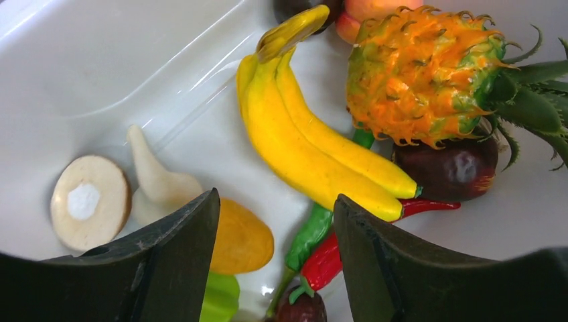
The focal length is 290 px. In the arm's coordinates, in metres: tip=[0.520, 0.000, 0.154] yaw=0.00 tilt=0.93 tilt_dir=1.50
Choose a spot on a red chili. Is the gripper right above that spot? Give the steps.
Red chili: at (322, 267)
Going straight down, the gripper lands at: (264, 190)
Error right in the picture ≈ 0.049 m
Error up in the picture ≈ -0.066 m
Picture right, in the arm's axes = (cos(yaw), sin(yaw)) = (cos(0.00), sin(0.00)) = (1.000, 0.000)
Picture up, in the arm's axes = (-sin(yaw), cos(yaw)) = (0.000, 1.000)
Move = error right × picture right + error up × picture up = 0.049 × (1.000, 0.000) + (-0.066) × (0.000, 1.000) = (0.049, -0.066) m
New position = tip + move = (0.520, 0.000) + (0.049, -0.066) = (0.569, -0.066) m
Length of the move = √(0.049² + (-0.066)²) = 0.082 m
Lined up (within 0.02 m)? 0.082 ≥ 0.02, so no
